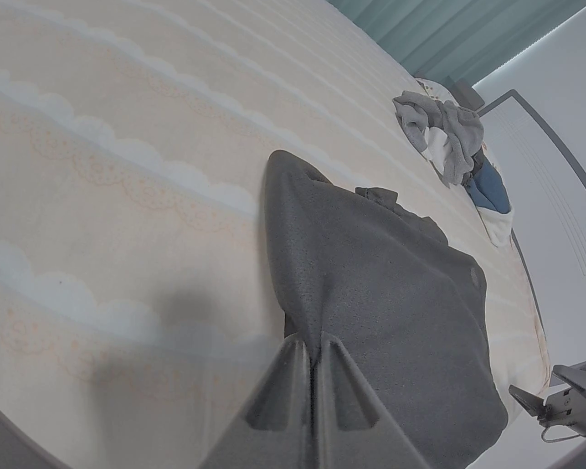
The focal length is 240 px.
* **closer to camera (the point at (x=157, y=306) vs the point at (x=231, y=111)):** The point at (x=157, y=306)
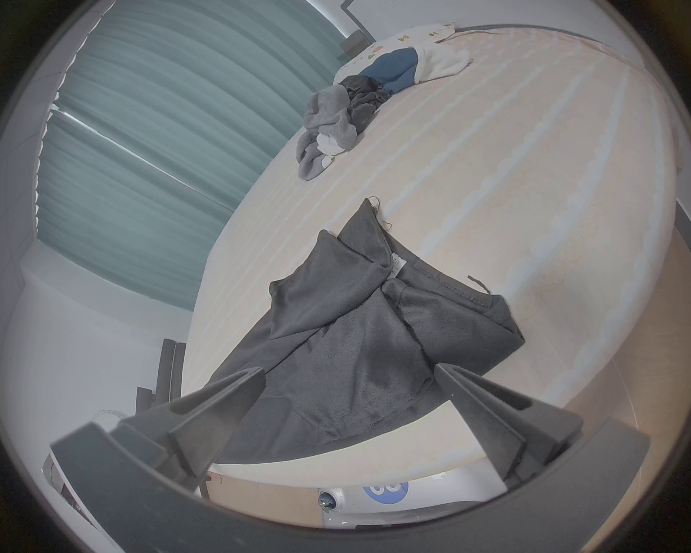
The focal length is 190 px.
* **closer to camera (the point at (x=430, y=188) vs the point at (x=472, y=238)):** The point at (x=472, y=238)
